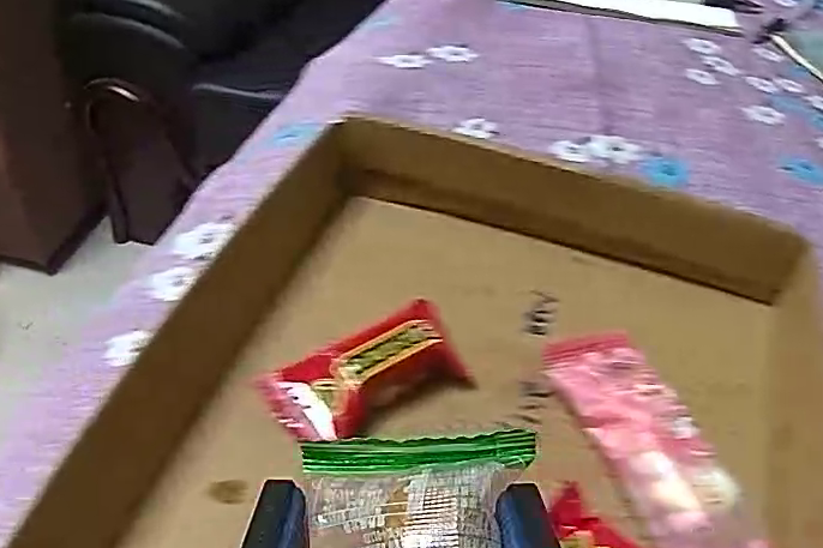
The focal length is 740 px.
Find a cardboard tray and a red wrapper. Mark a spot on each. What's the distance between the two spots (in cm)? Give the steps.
Cardboard tray: at (563, 191), depth ≈ 28.3 cm
Red wrapper: at (365, 369), depth ≈ 22.8 cm
Difference in the image plane ≈ 10.0 cm
Depth difference = 28.3 − 22.8 = 5.5 cm
Distance = √(difference in the image plane² + depth difference²) = √(10.0² + 5.5²) = 11.4 cm
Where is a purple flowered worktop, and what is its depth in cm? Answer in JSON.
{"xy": [709, 107], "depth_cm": 39.2}
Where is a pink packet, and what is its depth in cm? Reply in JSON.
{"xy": [654, 461], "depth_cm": 20.5}
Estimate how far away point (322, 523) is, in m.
0.12
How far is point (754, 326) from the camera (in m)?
0.27
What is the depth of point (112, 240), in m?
1.49
